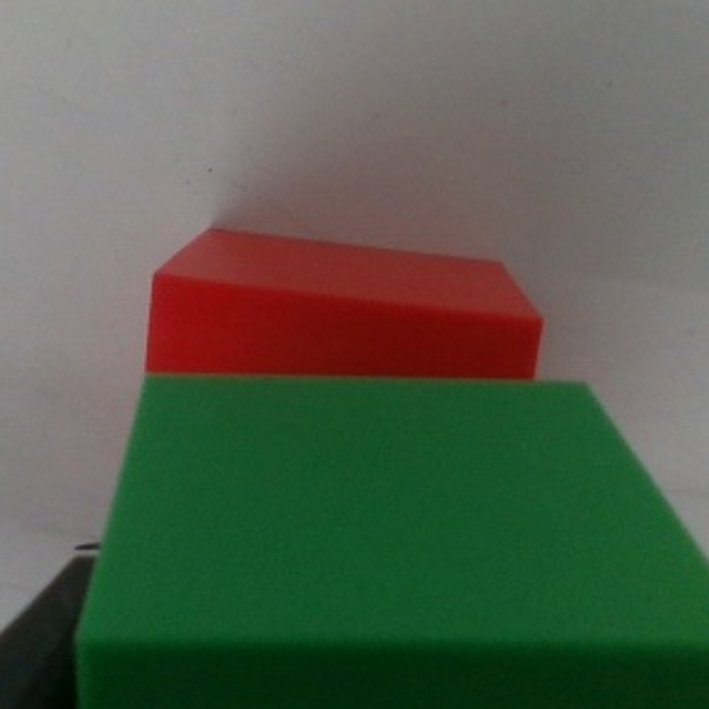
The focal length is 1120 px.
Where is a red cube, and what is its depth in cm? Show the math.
Pixel: (352, 314)
Edge pixels: (150, 300), (534, 306)
Apparent span = sqrt((534 - 150)^2 + (306 - 300)^2) = 384 px
Physical span: about 5.4 cm
Distance from the camera = focal length * physical span / apparent span = 1120 * 5.4 / 384 = 15.8 cm
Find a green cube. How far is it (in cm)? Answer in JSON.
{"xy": [401, 573], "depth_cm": 9.3}
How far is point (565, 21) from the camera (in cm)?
17.6
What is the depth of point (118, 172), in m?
0.184
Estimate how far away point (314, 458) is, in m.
0.111
